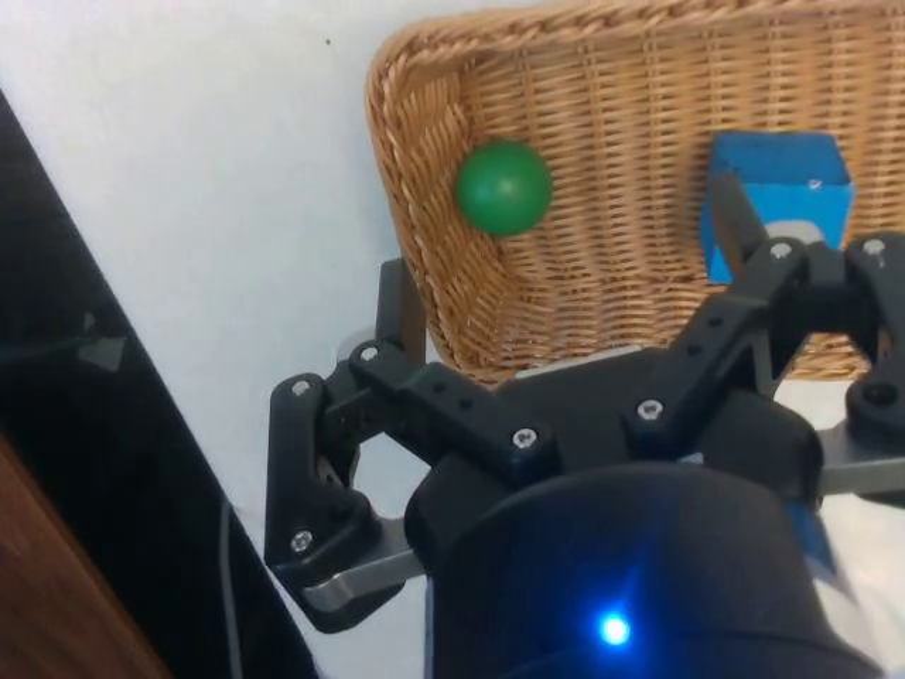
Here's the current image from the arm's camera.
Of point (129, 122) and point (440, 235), point (129, 122) is lower.
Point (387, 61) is 3 in above the table.
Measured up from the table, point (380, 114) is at 3 in.
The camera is 16 in above the table.
